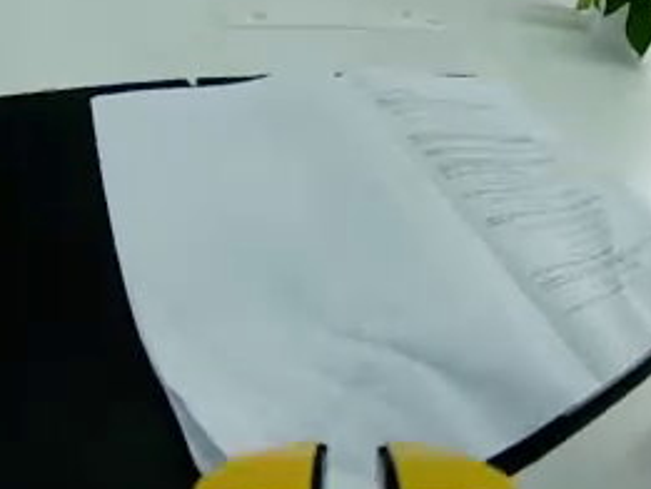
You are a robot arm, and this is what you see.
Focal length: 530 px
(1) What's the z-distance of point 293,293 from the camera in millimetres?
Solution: approximately 240 millimetres
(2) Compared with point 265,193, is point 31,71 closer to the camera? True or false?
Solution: false
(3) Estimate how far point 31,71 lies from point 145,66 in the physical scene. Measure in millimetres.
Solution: approximately 92 millimetres
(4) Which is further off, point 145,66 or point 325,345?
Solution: point 145,66
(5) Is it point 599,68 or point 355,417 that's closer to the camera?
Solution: point 355,417
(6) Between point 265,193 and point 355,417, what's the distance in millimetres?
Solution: approximately 138 millimetres
